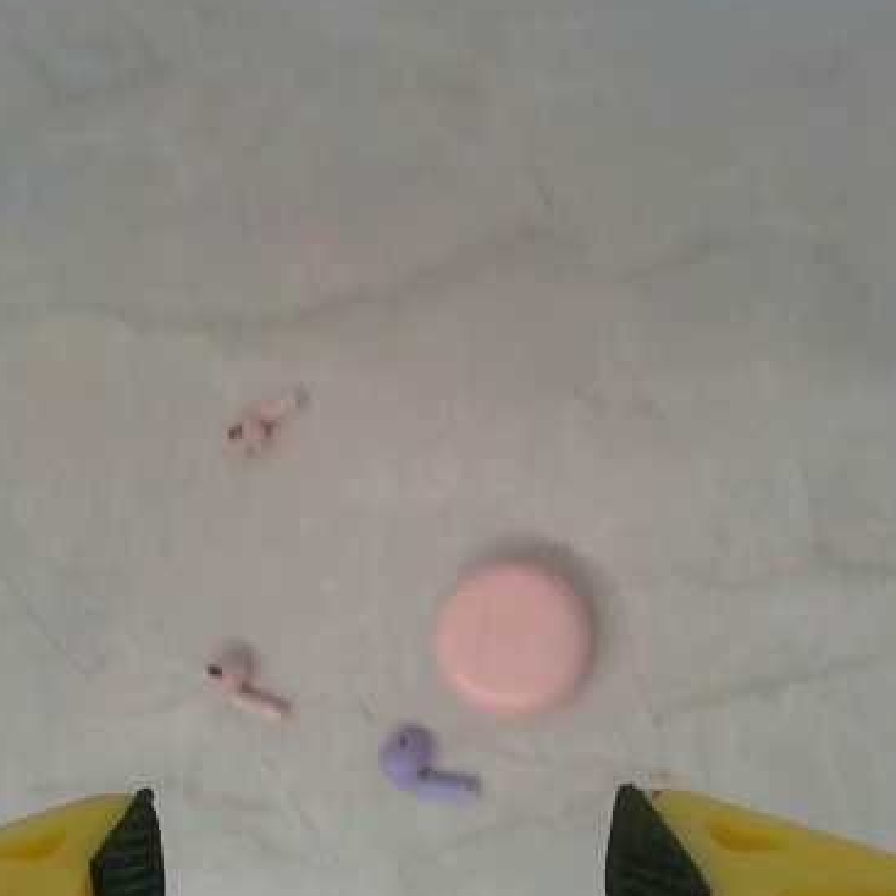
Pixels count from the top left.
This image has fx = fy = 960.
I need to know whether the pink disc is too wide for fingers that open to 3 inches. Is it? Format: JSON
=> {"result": false}
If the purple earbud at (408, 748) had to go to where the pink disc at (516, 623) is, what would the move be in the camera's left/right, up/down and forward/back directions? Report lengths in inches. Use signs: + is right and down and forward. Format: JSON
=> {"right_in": 1.3, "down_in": -1.7, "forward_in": -0.6}
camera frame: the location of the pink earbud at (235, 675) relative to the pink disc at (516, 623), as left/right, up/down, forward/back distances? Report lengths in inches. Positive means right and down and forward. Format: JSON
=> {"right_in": -3.6, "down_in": 0.9, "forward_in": 1.6}
